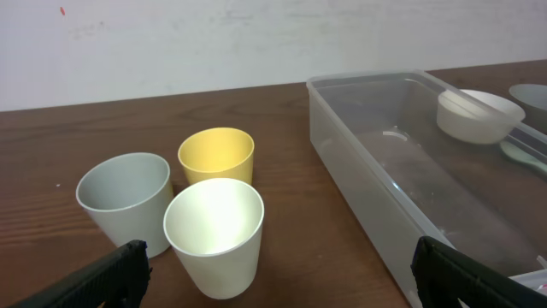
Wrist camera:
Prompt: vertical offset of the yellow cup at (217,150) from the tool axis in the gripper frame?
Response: Down 2.5in

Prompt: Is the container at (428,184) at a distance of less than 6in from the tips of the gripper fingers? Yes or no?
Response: No

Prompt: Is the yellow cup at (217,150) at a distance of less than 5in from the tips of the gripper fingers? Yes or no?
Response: No

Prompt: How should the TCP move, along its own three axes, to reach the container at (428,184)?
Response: Right 7.8in, down 4.7in and forward 9.1in

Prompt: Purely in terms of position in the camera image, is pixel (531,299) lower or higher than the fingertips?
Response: Lower

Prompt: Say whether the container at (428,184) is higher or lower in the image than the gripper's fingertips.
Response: Higher

